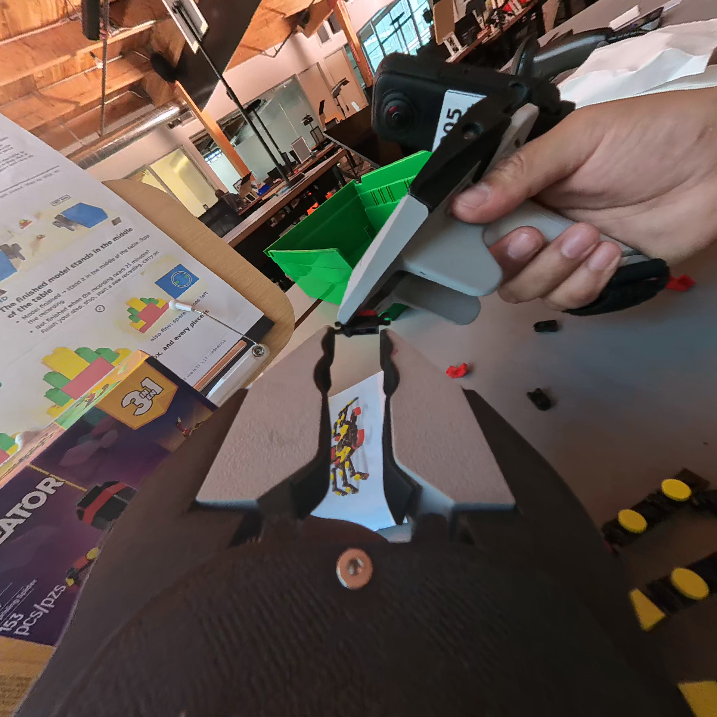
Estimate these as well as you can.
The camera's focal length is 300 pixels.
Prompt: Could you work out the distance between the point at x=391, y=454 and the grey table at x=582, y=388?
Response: Approximately 6.3 inches.

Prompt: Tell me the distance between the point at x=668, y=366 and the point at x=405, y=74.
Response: Approximately 8.8 inches.

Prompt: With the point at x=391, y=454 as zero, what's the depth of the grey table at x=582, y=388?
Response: Approximately 4.1 inches.

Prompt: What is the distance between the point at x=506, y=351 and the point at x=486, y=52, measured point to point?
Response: Approximately 165.7 inches.

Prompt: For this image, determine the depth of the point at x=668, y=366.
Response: Approximately 6.4 inches.

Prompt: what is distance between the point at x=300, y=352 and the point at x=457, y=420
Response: Approximately 2.3 inches.

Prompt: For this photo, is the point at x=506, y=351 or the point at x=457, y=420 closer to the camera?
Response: The point at x=457, y=420.

